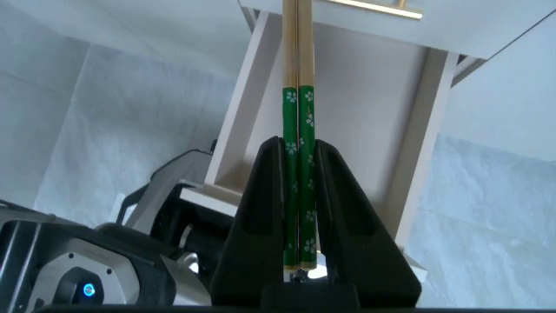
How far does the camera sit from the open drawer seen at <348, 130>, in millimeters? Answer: The depth is 586 millimeters.
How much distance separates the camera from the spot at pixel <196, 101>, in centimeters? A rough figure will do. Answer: Somewhere near 102 centimeters.
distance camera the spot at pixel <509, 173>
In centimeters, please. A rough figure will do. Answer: About 83 centimeters from the camera.
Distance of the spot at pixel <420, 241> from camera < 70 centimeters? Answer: no
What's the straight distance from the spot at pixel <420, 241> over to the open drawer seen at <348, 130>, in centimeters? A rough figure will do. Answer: Looks like 52 centimeters.
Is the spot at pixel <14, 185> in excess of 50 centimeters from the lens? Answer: yes
